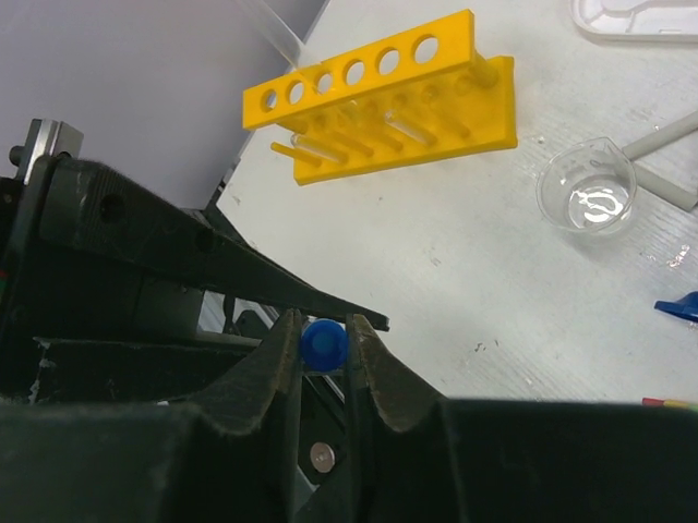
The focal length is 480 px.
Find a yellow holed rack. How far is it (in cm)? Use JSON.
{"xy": [373, 120], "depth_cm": 41.4}
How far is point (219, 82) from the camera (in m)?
0.559
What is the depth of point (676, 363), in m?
0.318
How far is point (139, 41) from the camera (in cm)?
47.3
